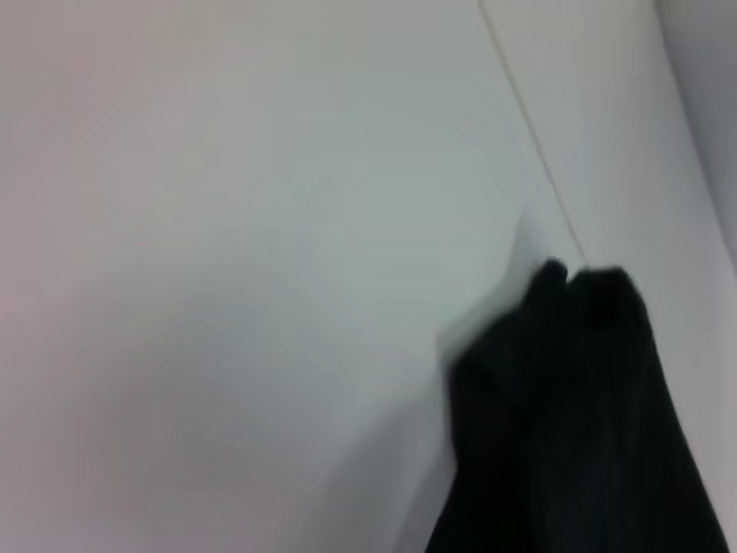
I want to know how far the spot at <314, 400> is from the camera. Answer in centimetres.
17.8 centimetres.
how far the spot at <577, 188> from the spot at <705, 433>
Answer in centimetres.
29.4 centimetres.
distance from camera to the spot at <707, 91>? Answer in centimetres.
85.6 centimetres.
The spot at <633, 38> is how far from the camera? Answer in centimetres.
67.8 centimetres.
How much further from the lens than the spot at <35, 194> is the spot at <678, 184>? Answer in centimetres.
60.9 centimetres.
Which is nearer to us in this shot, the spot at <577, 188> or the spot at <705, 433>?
The spot at <577, 188>.
